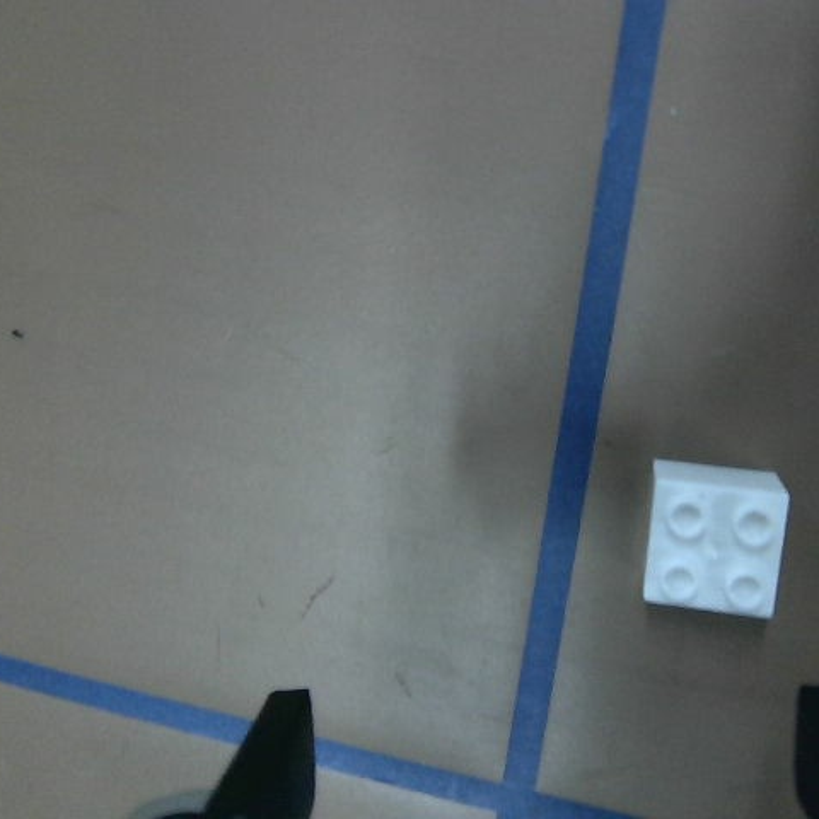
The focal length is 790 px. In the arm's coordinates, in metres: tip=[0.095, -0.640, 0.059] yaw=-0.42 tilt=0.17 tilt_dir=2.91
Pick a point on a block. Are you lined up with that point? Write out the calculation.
Block: at (715, 538)
Going straight down, the gripper lands at: (581, 582)
Gap right in the picture ≈ 0.034 m
Gap up in the picture ≈ 0.020 m
Picture right, in the arm's axes = (cos(yaw), sin(yaw)) = (cos(-0.42), sin(-0.42)) = (0.913, -0.408)
Picture up, in the arm's axes = (-sin(yaw), cos(yaw)) = (0.408, 0.913)
Move = gap right × picture right + gap up × picture up = 0.034 × (0.913, -0.408) + 0.020 × (0.408, 0.913) = (0.039, 0.004) m
New position = tip + move = (0.095, -0.640) + (0.039, 0.004) = (0.134, -0.636) m
Distance to move = √(0.039² + 0.004²) = 0.039 m
Lined up (within 0.02 m)? 0.039 ≥ 0.02, so no
